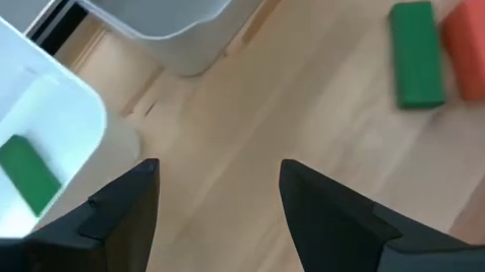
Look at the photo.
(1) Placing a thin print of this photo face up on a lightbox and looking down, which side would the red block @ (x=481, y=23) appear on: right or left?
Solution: right
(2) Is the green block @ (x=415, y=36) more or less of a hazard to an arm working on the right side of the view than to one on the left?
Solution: more
